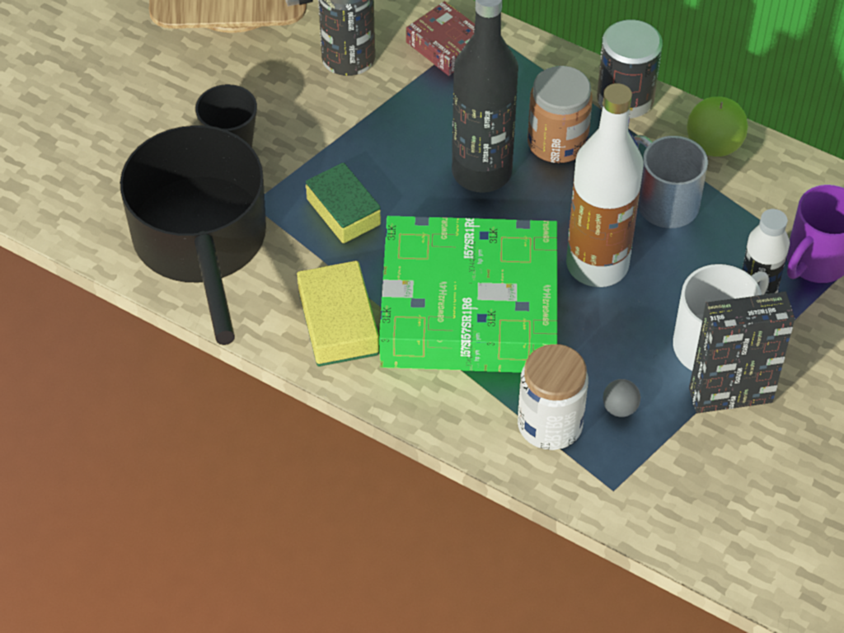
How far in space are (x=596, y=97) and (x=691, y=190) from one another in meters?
0.241

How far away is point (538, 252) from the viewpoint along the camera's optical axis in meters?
2.341

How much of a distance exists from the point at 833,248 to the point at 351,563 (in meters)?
1.160

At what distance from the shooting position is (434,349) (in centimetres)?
228.3

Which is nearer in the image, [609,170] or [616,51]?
[609,170]

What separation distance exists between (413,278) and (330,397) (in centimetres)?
16.9

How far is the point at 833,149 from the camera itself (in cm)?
283.4

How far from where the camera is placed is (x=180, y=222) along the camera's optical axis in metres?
2.438

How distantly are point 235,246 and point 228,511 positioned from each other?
0.997m

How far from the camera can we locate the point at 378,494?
10.774ft

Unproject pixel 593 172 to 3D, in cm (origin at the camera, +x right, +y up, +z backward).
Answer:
(19.2, 16.1, -223.3)

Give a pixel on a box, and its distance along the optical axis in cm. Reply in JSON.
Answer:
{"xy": [467, 293], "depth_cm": 230.6}

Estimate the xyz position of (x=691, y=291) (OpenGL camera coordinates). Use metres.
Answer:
(0.312, 0.029, -2.306)

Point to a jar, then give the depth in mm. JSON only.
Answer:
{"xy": [559, 114], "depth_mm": 2422}

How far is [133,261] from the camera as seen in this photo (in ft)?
7.899

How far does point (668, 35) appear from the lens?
9.339 ft

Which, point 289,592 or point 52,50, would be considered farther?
point 289,592

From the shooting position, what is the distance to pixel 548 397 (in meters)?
2.166

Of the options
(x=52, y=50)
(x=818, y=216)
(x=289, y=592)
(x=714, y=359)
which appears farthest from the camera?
(x=289, y=592)
